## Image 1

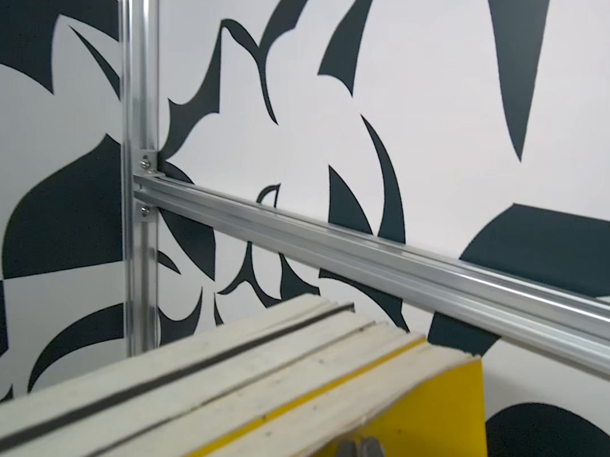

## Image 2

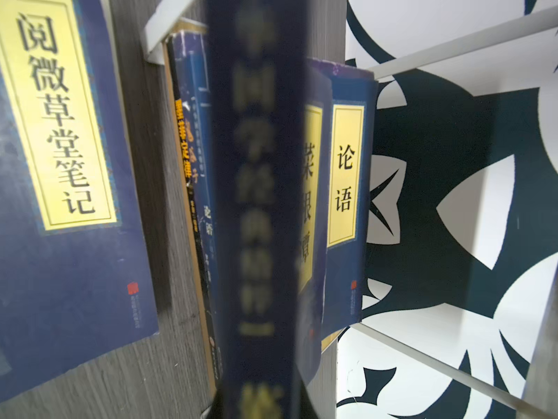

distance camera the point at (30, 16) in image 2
Maybe 0.088 metres.
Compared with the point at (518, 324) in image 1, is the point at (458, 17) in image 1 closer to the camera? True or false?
False.
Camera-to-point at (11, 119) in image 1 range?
The point at (11, 119) in image 1 sits about 0.473 metres away.
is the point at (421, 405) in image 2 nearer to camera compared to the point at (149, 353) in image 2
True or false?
False.
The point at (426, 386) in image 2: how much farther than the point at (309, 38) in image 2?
Just about 0.106 metres.
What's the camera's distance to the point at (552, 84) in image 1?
The camera is 0.213 metres from the point at (552, 84) in image 1.
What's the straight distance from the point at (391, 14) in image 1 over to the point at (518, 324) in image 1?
The distance is about 0.230 metres.
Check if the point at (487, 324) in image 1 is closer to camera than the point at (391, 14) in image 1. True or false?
True.
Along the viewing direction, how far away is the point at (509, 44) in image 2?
The depth is 0.235 metres.
